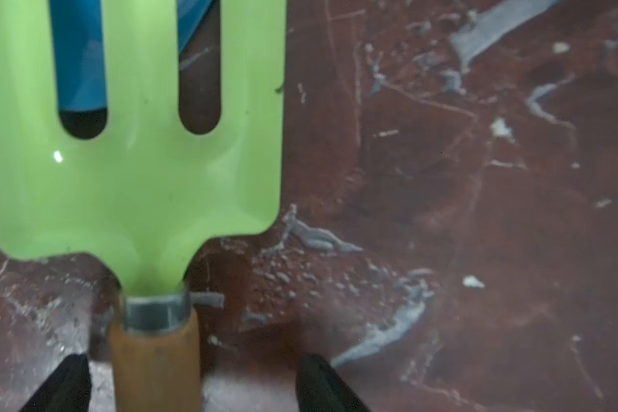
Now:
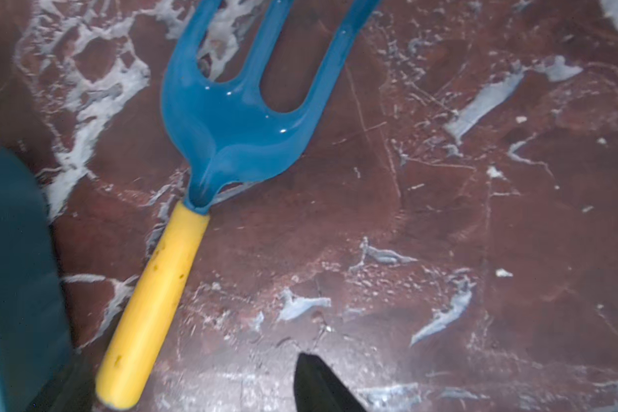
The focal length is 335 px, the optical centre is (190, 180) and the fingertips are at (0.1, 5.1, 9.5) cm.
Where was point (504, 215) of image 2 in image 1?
[497, 197]
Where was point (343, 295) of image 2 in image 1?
[244, 291]
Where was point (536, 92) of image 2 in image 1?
[594, 6]
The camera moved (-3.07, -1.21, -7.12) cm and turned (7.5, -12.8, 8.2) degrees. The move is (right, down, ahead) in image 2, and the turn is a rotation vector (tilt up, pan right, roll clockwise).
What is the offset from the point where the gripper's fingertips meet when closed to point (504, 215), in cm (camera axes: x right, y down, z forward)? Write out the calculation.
Same point in image 1: (497, 197)
Lens distortion: small
With the camera's turn undone = (497, 197) rotated by (-7.5, 12.8, -8.2) degrees = (680, 189)
Shift in x = 680 − 504 = 176 px
Pixels from centre = 680 − 190 = 490 px
Depth = (focal length × move right − pixels from centre × move ahead) / shift = (335 × (-3.07) − 490 × (-7.12)) / 176 = (-1028.45 − (-3488.8)) / 176 = 2460.35 / 176 = 14.0 cm
Right of the camera = (x − centre x) × depth / focal length = (504 − 190) × 14.0 / 335 = 13.1 cm
Down from the camera = (y − centre y) × depth / focal length = (215 − 180) × 14.0 / 335 = 1.5 cm
Offset = (right, down, depth) − fingertips = (13.1, 1.5, 14.0) − (0.1, 5.1, 9.5) = (13.0, -3.6, 4.5) cm
Between the fingers? no
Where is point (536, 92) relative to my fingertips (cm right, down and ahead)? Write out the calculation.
Same point in image 1: (594, 6)
Lens distortion: small
With the camera's turn undone = (594, 6) rotated by (-7.5, 12.8, -8.2) degrees = (755, -68)
Shift in x = 755 − 536 = 219 px
Pixels from centre = 755 − 190 = 565 px
Depth = (focal length × move right − pixels from centre × move ahead) / shift = (335 × (-3.07) − 565 × (-7.12)) / 219 = (-1028.45 − (-4022.8)) / 219 = 2994.35 / 219 = 13.7 cm
Right of the camera ≈ 14.2 cm
Down from the camera ≈ -3.4 cm
Offset = (right, down, depth) − fingertips = (14.2, -3.4, 13.7) − (0.1, 5.1, 9.5) = (14.1, -8.5, 4.2) cm
Between the fingers? no
